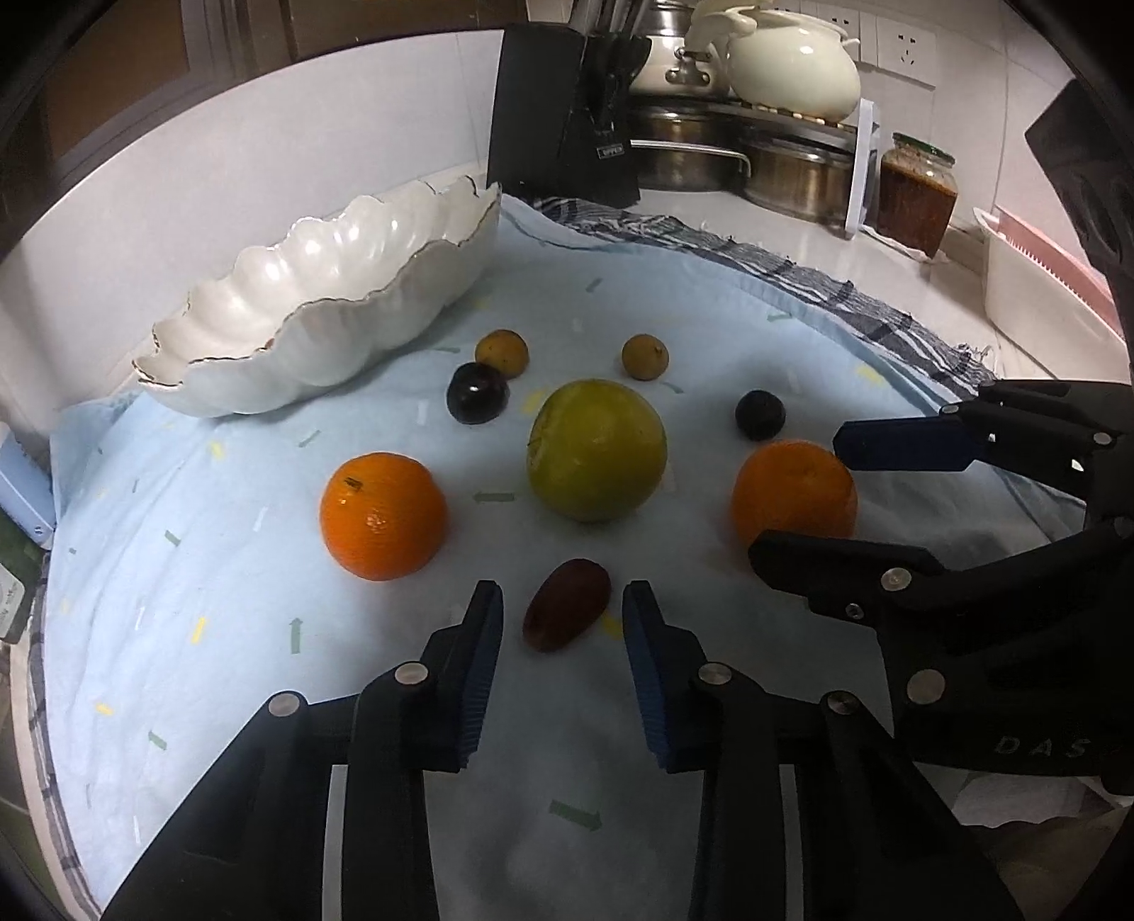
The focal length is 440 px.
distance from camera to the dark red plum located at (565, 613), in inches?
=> 4.7in
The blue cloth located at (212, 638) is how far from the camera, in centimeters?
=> 12.8cm
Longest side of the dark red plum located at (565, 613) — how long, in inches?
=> 1.3in
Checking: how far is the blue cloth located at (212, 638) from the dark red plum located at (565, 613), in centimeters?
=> 14.8cm
